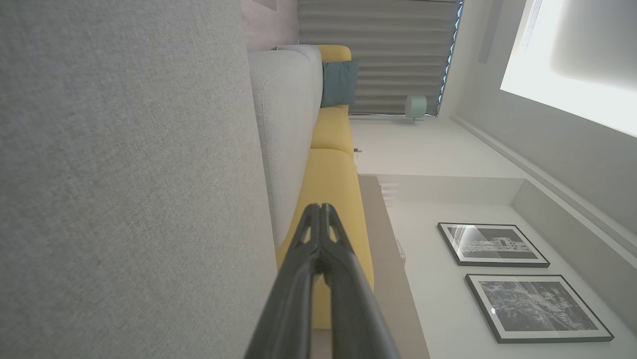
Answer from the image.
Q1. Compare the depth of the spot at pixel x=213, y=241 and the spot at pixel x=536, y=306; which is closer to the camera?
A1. the spot at pixel x=213, y=241

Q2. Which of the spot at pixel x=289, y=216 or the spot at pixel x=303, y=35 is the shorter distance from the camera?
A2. the spot at pixel x=289, y=216

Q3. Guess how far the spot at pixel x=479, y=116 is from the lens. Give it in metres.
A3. 3.13 m

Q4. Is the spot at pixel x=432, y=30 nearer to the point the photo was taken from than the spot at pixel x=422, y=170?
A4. no

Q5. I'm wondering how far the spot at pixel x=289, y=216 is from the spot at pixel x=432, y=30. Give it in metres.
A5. 3.58 m

